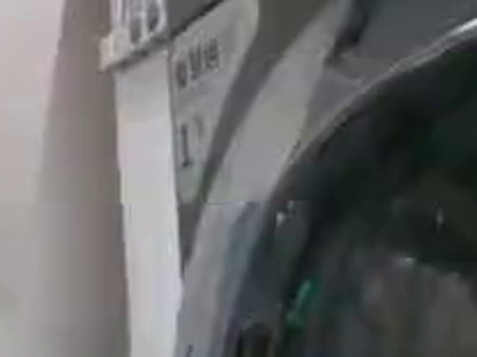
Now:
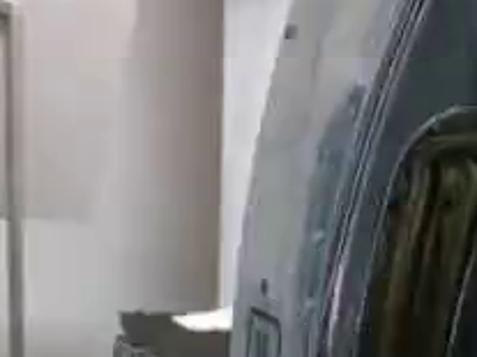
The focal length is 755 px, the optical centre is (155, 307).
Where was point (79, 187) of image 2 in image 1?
[6, 281]
